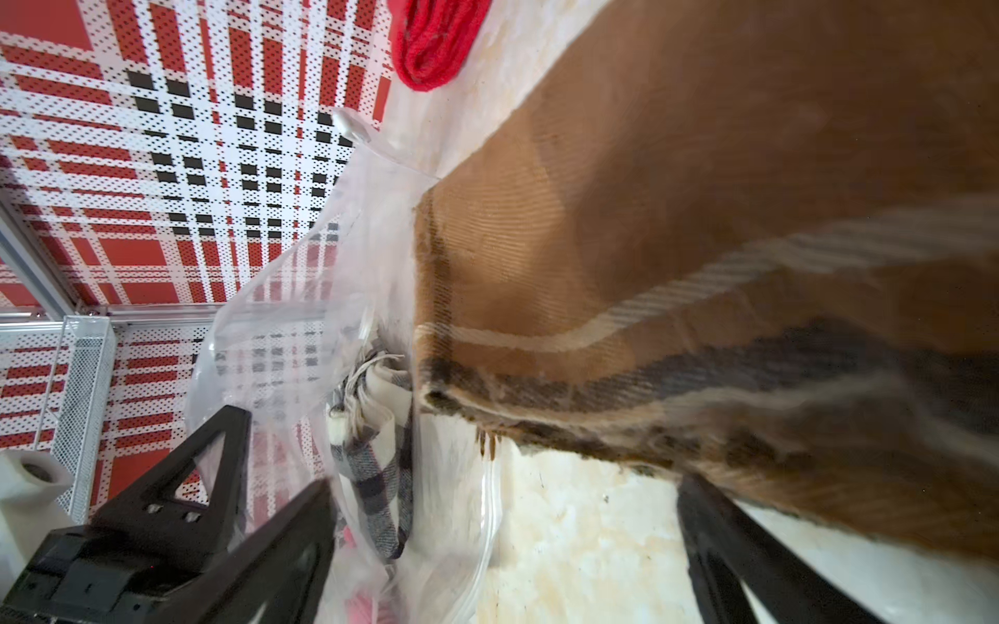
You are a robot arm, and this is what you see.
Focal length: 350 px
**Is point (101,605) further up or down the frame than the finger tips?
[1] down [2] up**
1

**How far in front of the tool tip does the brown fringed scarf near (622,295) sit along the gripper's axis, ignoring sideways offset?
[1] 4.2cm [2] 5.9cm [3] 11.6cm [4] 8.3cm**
1

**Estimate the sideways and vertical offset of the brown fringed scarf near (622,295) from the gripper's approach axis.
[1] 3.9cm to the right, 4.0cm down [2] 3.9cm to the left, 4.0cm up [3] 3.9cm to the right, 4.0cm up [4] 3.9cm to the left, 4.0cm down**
3

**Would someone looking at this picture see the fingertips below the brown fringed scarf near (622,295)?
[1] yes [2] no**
1

